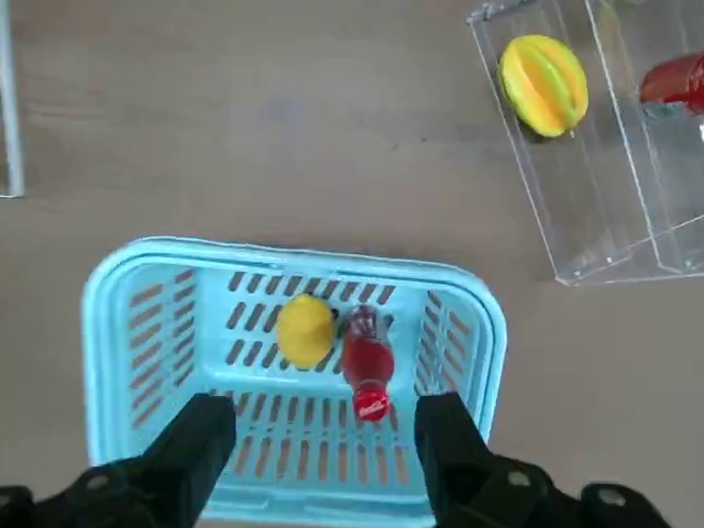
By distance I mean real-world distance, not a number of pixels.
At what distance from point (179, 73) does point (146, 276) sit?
23.3 centimetres

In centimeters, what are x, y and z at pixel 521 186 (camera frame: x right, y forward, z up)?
(18.8, 48.0, 9.3)

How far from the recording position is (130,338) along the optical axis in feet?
1.15

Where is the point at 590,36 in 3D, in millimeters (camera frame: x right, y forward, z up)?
(248, 446, 246)

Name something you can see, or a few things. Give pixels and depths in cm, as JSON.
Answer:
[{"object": "red drink bottle", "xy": [366, 364], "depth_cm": 37.1}, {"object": "blue basket", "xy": [99, 330], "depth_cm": 31.9}, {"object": "small yellow fruit", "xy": [306, 330], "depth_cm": 44.9}]

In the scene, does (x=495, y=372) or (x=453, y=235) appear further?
(x=453, y=235)

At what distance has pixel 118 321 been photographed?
33.2 cm

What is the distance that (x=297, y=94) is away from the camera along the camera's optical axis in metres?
0.45

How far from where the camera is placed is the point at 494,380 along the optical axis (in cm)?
33.5

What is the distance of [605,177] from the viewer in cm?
47.9

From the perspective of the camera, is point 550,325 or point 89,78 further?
point 550,325

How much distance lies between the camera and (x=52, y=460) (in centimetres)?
54.4

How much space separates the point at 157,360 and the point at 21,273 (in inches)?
9.18

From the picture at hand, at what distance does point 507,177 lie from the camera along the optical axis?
18.79 inches

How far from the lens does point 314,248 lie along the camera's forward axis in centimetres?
49.0

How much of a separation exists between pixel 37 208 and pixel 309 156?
1.023ft

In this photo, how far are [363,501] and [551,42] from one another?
0.46 m

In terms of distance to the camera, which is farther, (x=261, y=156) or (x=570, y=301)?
(x=570, y=301)
